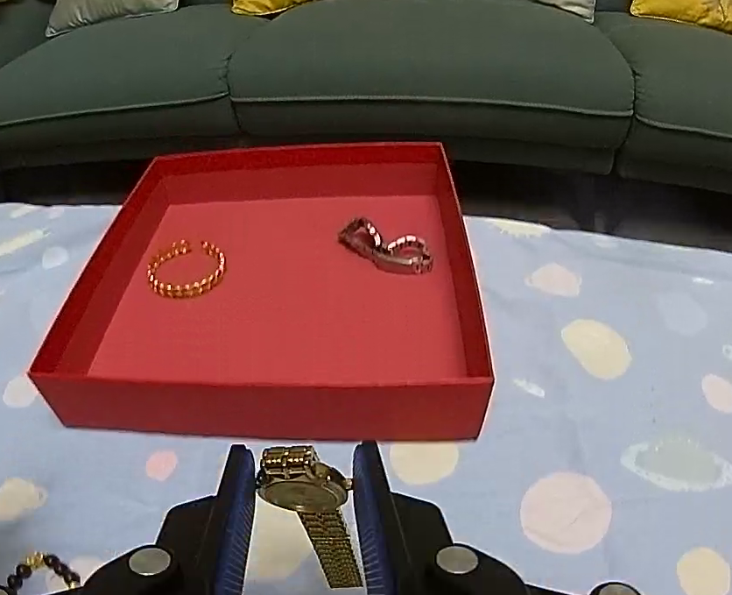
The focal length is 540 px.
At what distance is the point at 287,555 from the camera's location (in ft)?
0.744

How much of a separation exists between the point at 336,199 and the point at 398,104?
475 millimetres

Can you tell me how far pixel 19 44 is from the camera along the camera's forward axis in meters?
1.092

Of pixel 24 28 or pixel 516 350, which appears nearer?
pixel 516 350

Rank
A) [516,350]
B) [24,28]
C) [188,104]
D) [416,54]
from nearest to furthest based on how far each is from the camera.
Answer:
[516,350], [416,54], [188,104], [24,28]

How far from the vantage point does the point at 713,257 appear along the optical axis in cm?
37.8

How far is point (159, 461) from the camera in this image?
264 millimetres

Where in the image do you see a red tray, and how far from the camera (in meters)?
[266, 407], 0.253 meters

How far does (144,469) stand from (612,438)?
25.5 cm

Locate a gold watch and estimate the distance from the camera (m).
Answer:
(301,492), 0.123 m

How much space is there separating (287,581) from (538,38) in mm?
924

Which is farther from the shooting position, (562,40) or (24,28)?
(24,28)

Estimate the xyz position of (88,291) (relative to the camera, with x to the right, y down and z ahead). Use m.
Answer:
(-0.177, -0.005, 0.314)

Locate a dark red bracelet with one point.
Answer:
(389,253)

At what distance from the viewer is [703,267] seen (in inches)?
14.54

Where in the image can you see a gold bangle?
(187, 269)

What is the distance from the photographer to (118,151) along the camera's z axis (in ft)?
3.308

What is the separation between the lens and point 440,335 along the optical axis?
12.92 inches

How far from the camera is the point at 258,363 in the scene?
1.036ft

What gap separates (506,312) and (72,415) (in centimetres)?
27.2

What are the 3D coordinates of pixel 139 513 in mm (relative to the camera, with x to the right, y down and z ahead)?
(-113, 110, 240)

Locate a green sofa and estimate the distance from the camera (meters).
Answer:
(424, 74), 0.825 meters

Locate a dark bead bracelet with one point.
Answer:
(47, 570)
